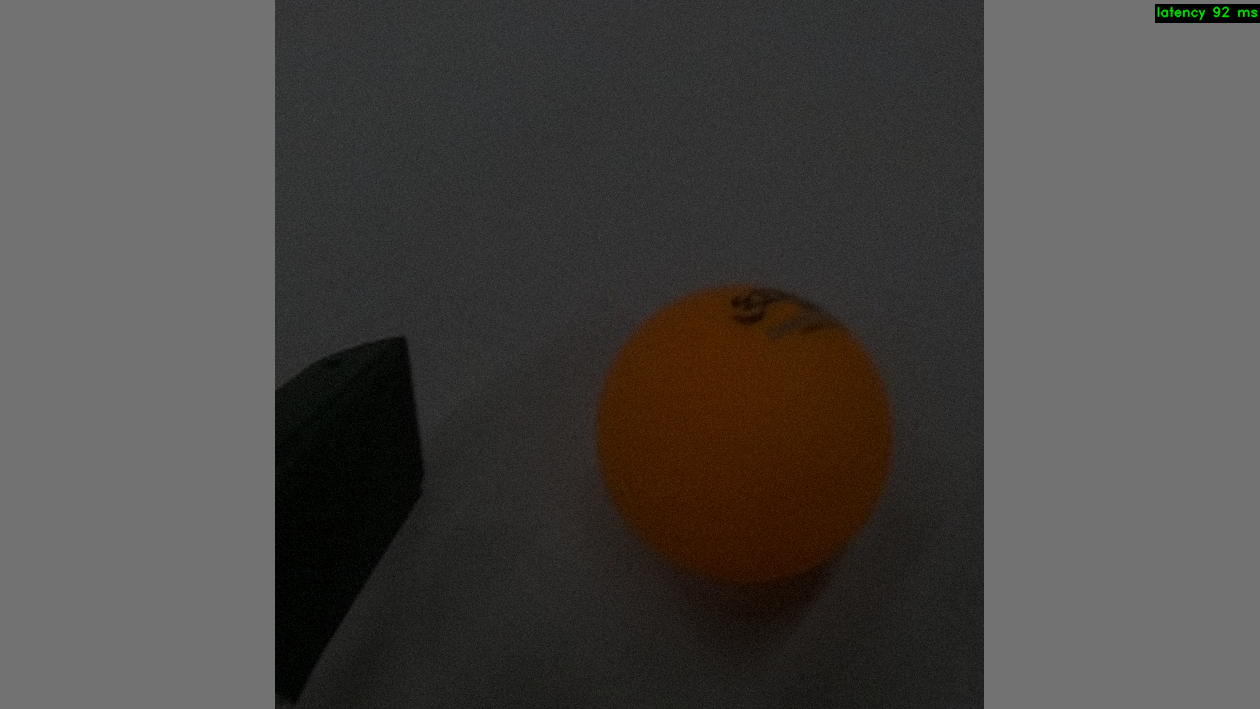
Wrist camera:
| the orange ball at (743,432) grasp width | 38 mm |
